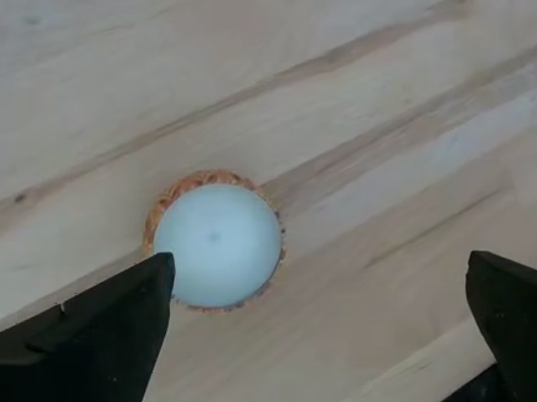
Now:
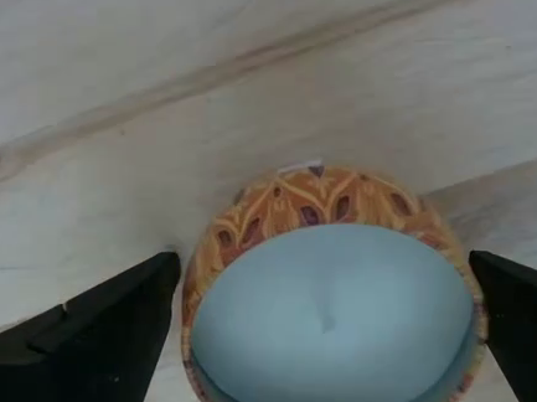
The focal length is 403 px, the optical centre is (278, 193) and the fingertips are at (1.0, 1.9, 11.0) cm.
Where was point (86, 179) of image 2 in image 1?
[75, 204]
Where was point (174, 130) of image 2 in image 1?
[122, 172]
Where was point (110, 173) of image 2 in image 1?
[89, 199]
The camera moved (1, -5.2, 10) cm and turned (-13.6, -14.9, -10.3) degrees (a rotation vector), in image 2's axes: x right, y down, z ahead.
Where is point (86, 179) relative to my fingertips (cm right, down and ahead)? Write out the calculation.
In image 1: (75, 204)
Lens distortion: small
With the camera's turn undone = (75, 204) rotated by (13.6, 14.9, 10.3) degrees = (199, 85)
Shift in x = 199 - 86 = 113 px
Pixels from centre = 199 - 278 = -79 px
Depth = (focal length · move right - pixels from centre · move ahead) / shift = (403 · 1 - (-79) · 10) / 113 = (403 - (-790)) / 113 = 1193 / 113 = 10.6 cm
Right of the camera = (x - centre x) · depth / focal length = (86 - 278) · 10.6 / 403 = -5.1 cm
Down from the camera = (y - centre y) · depth / focal length = (179 - 193) · 10.6 / 403 = -0.4 cm
From the fingertips = (right, down, depth) - fingertips = (-5.1, -0.4, 10.6) - (1.0, 1.9, 11.0) = (-6.1, -2.3, -0.4) cm
Would the fingertips close on that exact spot? no
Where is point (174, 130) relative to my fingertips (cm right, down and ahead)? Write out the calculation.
In image 1: (122, 172)
Lens distortion: small
With the camera's turn undone = (122, 172) rotated by (13.6, 14.9, 10.3) degrees = (244, 59)
Shift in y = 59 - 130 = -71 px
Pixels from centre = 59 - 193 = -134 px
Depth = (focal length · move down - pixels from centre · move ahead) / shift = (403 · (-5.2) - (-134) · 10) / (-71) = (-2095.6 - (-1340)) / (-71) = -755.6 / (-71) = 10.6 cm
Right of the camera = (x - centre x) · depth / focal length = (174 - 278) · 10.6 / 403 = -2.7 cm
Down from the camera = (y - centre y) · depth / focal length = (130 - 193) · 10.6 / 403 = -1.7 cm
From the fingertips = (right, down, depth) - fingertips = (-2.7, -1.7, 10.6) - (1.0, 1.9, 11.0) = (-3.7, -3.6, -0.4) cm
Would the fingertips close on that exact spot? no
